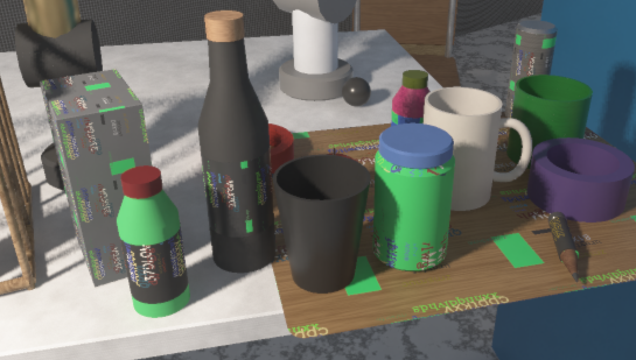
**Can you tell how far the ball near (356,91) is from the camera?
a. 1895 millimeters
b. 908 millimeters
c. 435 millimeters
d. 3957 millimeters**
b

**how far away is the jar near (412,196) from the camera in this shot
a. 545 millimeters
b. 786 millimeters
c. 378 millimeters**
a

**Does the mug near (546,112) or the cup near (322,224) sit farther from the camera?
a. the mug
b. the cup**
a

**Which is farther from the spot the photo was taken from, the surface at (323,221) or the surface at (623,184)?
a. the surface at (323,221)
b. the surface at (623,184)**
b

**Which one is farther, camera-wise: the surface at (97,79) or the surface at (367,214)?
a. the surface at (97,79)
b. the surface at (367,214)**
b

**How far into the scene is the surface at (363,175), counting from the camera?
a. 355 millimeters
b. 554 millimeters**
b

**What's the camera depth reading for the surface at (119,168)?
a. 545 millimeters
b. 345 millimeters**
a

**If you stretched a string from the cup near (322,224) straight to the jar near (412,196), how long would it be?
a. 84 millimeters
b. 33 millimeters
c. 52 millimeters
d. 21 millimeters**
a

